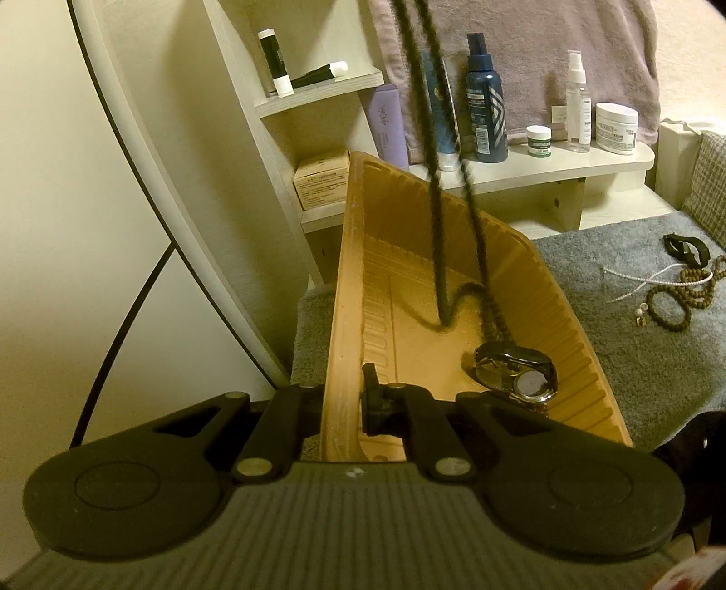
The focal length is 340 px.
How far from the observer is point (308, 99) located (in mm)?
263

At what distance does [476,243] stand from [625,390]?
20.1 cm

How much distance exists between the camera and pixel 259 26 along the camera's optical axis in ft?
0.92

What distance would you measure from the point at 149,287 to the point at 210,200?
150mm

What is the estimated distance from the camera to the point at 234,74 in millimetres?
243

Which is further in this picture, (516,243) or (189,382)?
(189,382)

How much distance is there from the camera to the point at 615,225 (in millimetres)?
349

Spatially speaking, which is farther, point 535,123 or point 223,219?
point 223,219

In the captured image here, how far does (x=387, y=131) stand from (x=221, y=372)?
1.245ft

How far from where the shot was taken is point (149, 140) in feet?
1.08

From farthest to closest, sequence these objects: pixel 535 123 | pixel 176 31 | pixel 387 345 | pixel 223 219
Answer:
1. pixel 223 219
2. pixel 535 123
3. pixel 176 31
4. pixel 387 345

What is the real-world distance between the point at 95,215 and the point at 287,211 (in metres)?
0.21

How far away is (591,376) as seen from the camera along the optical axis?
0.20 meters

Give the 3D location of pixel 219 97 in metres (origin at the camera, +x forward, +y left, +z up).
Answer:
(0.331, 0.158, 0.226)

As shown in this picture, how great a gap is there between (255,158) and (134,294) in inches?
8.59

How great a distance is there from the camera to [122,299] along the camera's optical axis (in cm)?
28.7

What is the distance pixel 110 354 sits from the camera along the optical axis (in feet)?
0.84

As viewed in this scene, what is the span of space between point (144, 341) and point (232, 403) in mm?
296

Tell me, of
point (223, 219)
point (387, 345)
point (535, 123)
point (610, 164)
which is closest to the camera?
point (387, 345)

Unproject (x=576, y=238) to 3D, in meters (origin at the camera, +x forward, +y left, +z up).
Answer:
(0.351, -0.277, 0.063)

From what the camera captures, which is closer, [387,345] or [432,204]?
[387,345]

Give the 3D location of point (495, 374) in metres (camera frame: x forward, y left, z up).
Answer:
(0.232, -0.106, -0.064)

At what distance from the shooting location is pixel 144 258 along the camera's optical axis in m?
0.33
